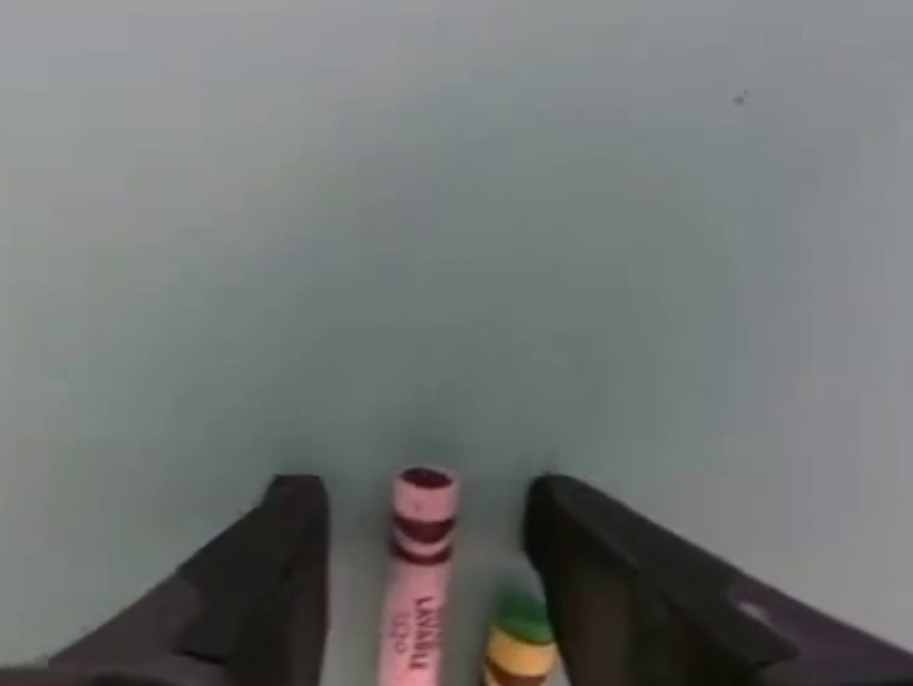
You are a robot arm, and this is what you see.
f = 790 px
Q: In the wrist camera's image, what's the vertical gap between the yellow crayon at (515, 663) and the gripper's pointing direction?
A: Measured in the wrist cam image, the yellow crayon at (515, 663)'s vertical distance from the end effector's aim line is 1.6 centimeters down.
Q: what sideways move puts the gripper in line with the yellow crayon at (515, 663)?
A: Laterally, the yellow crayon at (515, 663) lies away from the gripper tips by 1.0 centimeters right.
